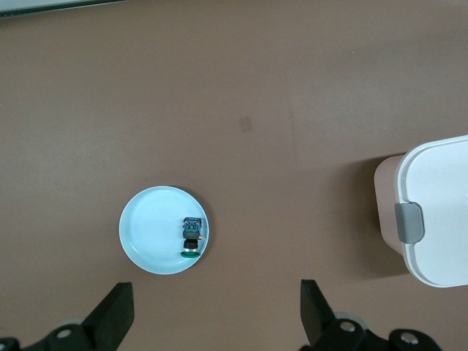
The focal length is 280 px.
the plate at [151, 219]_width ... 18.5 cm
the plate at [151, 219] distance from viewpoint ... 59.7 cm
